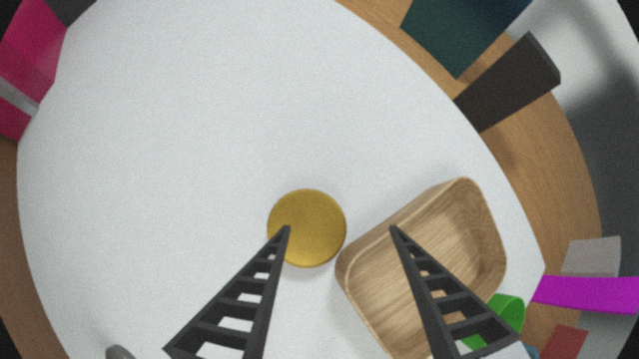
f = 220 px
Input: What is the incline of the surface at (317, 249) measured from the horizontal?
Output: 0°
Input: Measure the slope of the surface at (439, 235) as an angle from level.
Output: 0°
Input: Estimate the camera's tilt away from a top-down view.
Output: 13°
